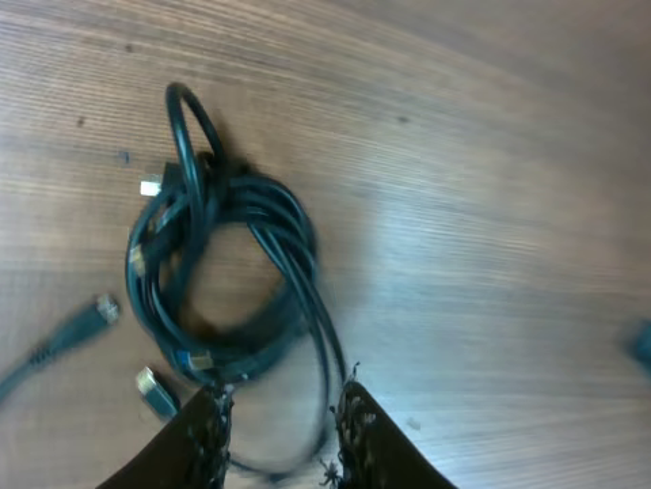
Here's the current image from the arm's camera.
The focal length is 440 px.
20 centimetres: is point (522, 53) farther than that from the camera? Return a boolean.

True

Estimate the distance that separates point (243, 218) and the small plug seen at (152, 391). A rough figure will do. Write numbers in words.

Eleven centimetres

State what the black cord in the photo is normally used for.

It is normally used to connect electronic devices for power or data.

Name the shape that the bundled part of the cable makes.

A rough ring

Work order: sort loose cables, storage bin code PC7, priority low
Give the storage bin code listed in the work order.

PC7

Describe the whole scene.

A dark cable lies bundled on a brown surface with a wood-like grain, with connector ends visible around it. Two dark gripper fingers reach in from the bottom edge, and part of a blurry bluish object shows at the right edge. The image is somewhat blurred.

